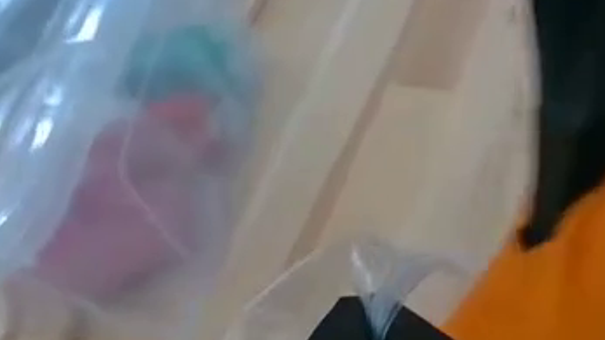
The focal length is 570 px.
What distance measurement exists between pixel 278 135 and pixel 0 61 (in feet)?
0.563

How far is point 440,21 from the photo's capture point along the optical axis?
1.269 feet

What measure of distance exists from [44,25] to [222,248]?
0.152 m

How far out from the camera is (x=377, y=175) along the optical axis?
33.3 centimetres

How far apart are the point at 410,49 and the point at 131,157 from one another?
7.85 inches

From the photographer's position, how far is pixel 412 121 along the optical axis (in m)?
0.347

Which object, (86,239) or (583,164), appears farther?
(86,239)

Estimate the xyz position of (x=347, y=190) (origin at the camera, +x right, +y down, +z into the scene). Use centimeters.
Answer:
(2.6, 1.3, 33.3)

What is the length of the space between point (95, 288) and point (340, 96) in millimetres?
192

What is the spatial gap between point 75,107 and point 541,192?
15.7 cm

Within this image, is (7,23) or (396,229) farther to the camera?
(396,229)

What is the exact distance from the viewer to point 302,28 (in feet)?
1.386

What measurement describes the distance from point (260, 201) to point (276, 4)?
0.177m

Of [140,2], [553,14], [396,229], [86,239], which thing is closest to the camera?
[553,14]

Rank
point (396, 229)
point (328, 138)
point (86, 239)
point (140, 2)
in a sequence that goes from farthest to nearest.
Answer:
point (328, 138)
point (396, 229)
point (86, 239)
point (140, 2)

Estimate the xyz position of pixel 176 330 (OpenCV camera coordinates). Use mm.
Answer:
(-72, 92, 315)

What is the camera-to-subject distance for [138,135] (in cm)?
28.6

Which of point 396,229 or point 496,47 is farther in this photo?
point 496,47

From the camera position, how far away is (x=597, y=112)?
0.132 meters

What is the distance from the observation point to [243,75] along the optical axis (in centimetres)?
38.7

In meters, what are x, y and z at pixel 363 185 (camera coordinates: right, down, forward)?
(0.036, 0.010, 0.332)

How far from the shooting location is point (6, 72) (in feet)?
0.780

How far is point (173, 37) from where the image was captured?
1.041ft
